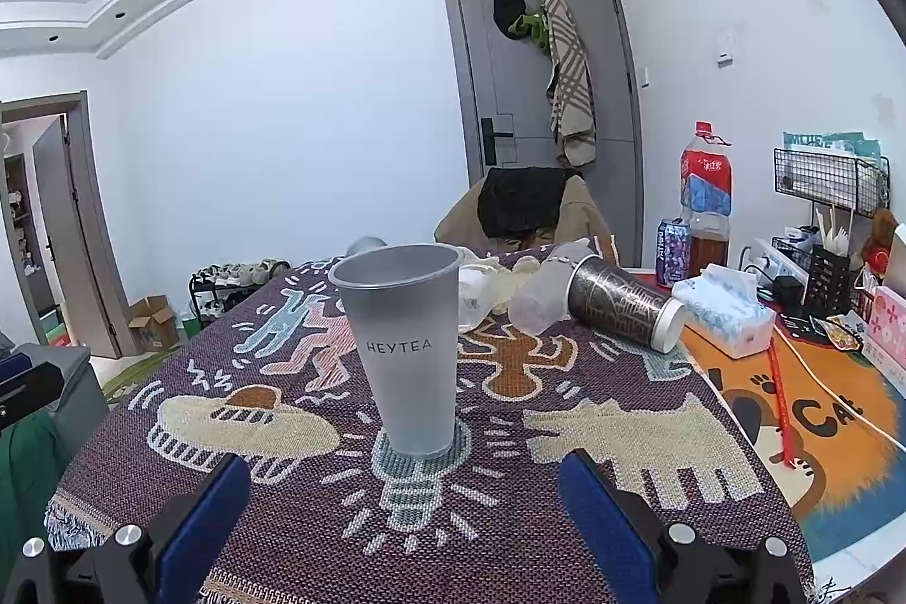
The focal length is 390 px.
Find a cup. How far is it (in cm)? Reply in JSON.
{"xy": [401, 293], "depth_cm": 21.6}
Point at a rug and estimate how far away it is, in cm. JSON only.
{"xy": [372, 572], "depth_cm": 20.7}
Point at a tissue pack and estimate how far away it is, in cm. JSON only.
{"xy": [726, 314], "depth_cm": 34.4}
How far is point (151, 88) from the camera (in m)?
1.729
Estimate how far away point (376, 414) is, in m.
0.354
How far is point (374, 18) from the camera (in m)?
1.451
